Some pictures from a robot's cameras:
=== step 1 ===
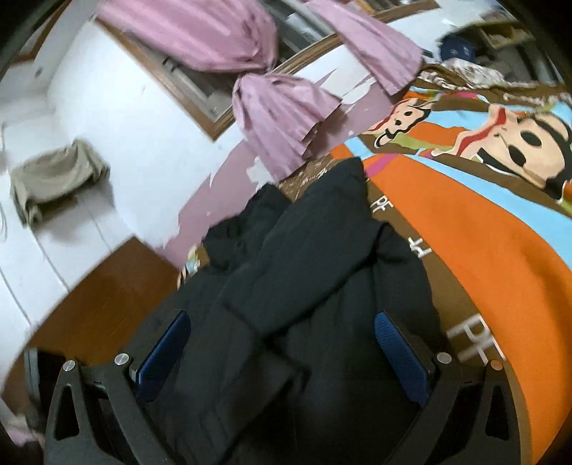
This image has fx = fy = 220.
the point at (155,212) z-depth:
1272mm
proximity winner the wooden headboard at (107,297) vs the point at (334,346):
the point at (334,346)
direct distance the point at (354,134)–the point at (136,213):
1450mm
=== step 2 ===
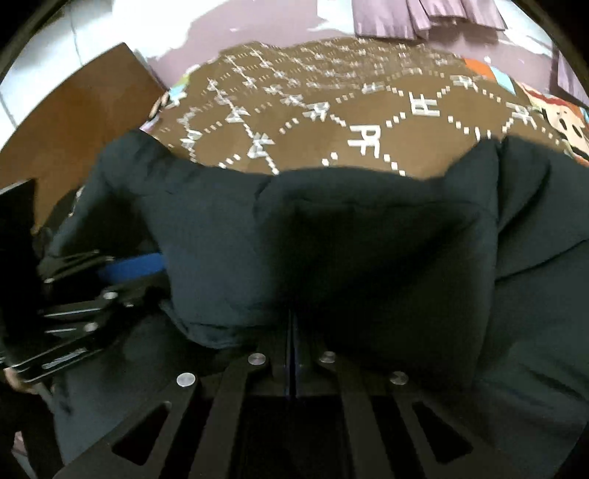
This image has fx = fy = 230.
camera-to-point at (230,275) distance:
110mm
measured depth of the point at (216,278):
112mm
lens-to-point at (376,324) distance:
101mm
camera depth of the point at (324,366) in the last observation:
72mm
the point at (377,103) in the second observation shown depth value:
163mm
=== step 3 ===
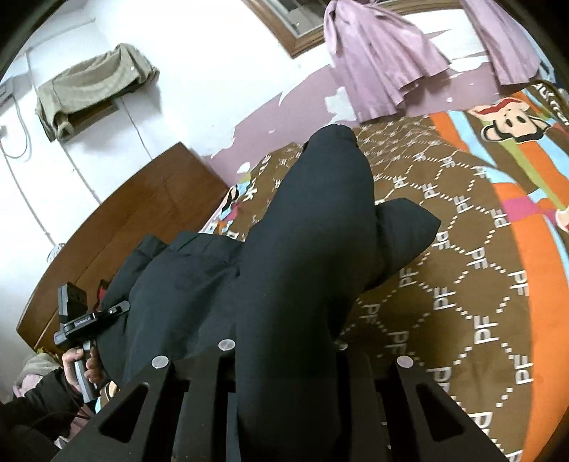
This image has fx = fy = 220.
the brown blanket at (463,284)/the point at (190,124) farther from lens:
the point at (190,124)
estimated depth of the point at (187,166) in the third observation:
1177mm
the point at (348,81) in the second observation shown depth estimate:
241mm
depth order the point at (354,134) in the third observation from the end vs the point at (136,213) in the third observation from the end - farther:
the point at (136,213) in the third observation from the end
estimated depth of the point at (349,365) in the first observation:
112mm
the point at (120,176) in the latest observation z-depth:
907mm
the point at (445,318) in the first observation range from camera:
102mm
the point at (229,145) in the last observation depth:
1180mm
